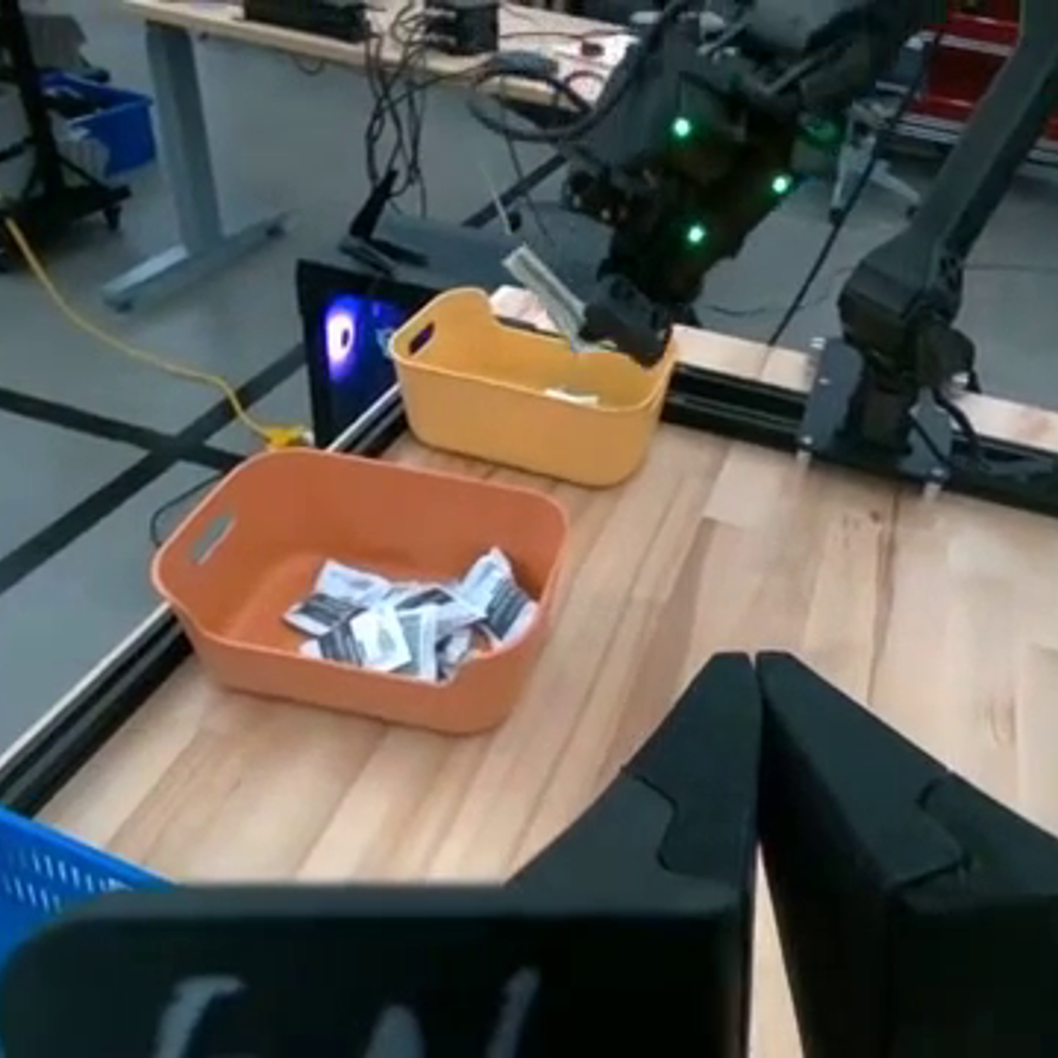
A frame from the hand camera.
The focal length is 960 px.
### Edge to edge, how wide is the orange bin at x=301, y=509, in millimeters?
210

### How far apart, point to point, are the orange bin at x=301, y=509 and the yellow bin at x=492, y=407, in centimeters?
15.9

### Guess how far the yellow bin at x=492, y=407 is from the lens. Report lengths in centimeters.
68.8

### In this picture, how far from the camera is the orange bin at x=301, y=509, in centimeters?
59.3

